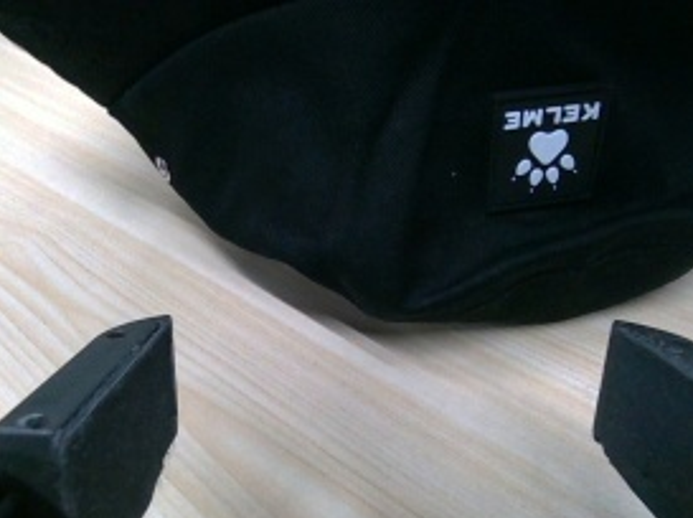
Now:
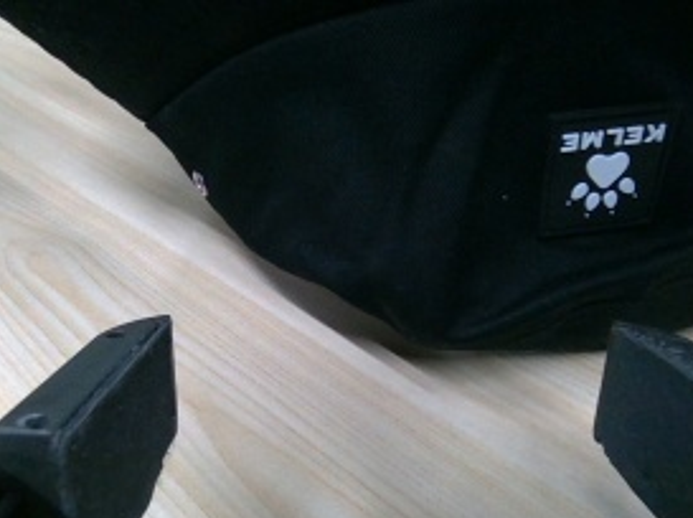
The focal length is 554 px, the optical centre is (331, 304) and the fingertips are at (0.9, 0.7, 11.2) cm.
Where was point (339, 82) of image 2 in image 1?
[291, 64]
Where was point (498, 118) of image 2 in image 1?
[443, 97]
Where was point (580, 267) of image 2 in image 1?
[526, 240]
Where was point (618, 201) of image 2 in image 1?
[559, 177]
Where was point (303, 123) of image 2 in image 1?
[258, 104]
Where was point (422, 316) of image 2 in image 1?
[378, 288]
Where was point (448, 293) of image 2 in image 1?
[401, 266]
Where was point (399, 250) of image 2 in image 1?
[353, 224]
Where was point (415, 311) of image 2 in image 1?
[371, 284]
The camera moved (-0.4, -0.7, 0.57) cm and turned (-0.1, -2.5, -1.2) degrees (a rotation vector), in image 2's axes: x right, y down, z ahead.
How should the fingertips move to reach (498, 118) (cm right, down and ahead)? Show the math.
In image 1: (443, 97)
Lens distortion: small
Corrected for the turn = (443, 97) rotated by (0.1, 2.5, 1.2) degrees = (473, 96)
Parallax in x = 473 − 498 = -25 px
Pixels from centre = 473 − 331 = 142 px
Depth = (focal length × move right − pixels from centre × move ahead) / parallax = (554 × (-0.4) − 142 × 0.57) / (-25) = (-221.6 − 80.94) / (-25) = -302.54 / (-25) = 12.1 cm
Right of the camera = (x − centre x) × depth / focal length = (498 − 331) × 12.1 / 554 = 3.6 cm
Down from the camera = (y − centre y) × depth / focal length = (118 − 304) × 12.1 / 554 = -4.1 cm
Offset = (right, down, depth) − fingertips = (3.6, -4.1, 12.1) − (0.9, 0.7, 11.2) = (2.7, -4.8, 0.9) cm
Between the fingers? no
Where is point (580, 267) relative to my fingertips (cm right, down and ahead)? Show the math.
In image 1: (526, 240)
Lens distortion: small
Corrected for the turn = (526, 240) rotated by (0.1, 2.5, 1.2) degrees = (555, 242)
Parallax in x = 555 − 580 = -25 px
Pixels from centre = 555 − 331 = 224 px
Depth = (focal length × move right − pixels from centre × move ahead) / parallax = (554 × (-0.4) − 224 × 0.57) / (-25) = (-221.6 − 127.68) / (-25) = -349.28 / (-25) = 14.0 cm
Right of the camera = (x − centre x) × depth / focal length = (580 − 331) × 14.0 / 554 = 6.3 cm
Down from the camera = (y − centre y) × depth / focal length = (267 − 304) × 14.0 / 554 = -0.9 cm
Offset = (right, down, depth) − fingertips = (6.3, -0.9, 14.0) − (0.9, 0.7, 11.2) = (5.4, -1.6, 2.8) cm
Between the fingers? no
